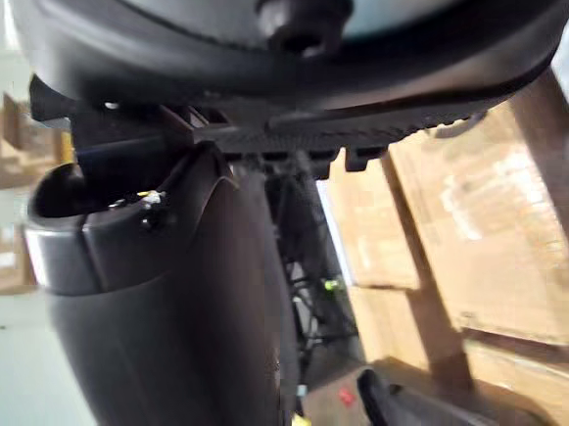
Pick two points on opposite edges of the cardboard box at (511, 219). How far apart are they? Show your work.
Real size ≈ 18.4 cm
Edges: (477, 124), (556, 343)
Size in pixels = √((556 - 477)² + (343 - 124)²) = 233 px
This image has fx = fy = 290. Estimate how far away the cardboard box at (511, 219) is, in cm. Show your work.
Distance = focal length · real size / size in pixels = 290 · 18.4 / 233 = 22.9 cm
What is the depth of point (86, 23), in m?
0.05
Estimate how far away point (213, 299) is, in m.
0.06
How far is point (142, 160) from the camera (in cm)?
6.2
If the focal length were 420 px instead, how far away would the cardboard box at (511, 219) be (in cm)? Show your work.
Distance = focal length · real size / size in pixels = 420 · 18.4 / 233 = 33.2 cm
